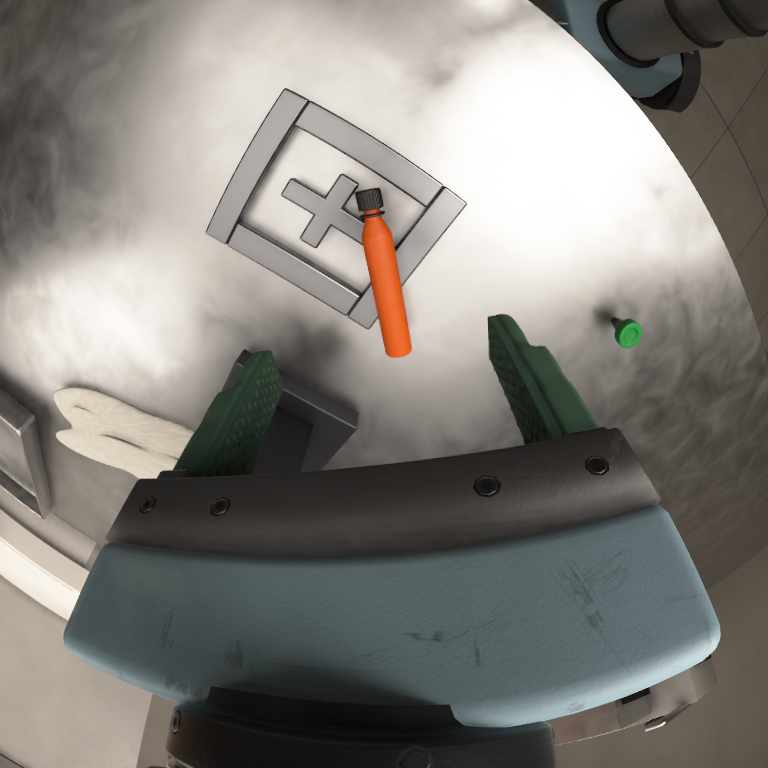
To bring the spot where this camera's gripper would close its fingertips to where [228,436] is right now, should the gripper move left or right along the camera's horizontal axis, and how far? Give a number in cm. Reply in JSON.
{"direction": "left", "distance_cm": 4.7}

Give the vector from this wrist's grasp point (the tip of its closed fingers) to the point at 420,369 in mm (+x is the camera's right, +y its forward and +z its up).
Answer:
(35, 181, 0)

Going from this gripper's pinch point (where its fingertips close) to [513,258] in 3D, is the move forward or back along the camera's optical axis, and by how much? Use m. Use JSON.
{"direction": "forward", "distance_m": 0.119}

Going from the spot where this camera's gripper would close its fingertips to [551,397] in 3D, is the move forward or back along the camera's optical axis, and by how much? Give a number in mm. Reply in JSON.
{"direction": "back", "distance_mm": 60}

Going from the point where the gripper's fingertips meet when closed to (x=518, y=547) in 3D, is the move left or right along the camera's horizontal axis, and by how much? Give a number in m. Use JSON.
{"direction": "right", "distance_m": 0.021}

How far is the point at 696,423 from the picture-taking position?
37.0 centimetres

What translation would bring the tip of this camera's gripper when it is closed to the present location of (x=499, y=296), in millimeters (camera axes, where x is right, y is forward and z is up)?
(99, 138, 60)

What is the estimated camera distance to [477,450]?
391 mm

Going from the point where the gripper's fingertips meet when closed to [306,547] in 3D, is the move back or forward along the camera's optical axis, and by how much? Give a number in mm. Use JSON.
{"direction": "back", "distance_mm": 98}

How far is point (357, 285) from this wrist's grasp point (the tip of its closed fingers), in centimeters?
15.4

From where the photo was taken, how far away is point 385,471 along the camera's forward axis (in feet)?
0.215

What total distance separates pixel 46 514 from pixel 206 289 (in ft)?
2.368

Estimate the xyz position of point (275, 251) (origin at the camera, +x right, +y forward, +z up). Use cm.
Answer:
(-8.4, 26.1, 10.3)

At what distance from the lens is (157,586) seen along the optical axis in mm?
48

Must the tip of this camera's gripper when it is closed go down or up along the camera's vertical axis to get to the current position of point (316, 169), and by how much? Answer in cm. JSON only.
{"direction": "up", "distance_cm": 14.6}

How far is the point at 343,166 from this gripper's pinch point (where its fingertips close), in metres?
0.171

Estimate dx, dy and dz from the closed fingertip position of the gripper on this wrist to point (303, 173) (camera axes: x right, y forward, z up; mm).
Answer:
(-59, 85, 144)

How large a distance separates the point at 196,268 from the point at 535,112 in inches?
11.99

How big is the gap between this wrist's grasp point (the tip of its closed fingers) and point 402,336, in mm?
130

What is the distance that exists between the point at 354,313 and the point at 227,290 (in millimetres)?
115
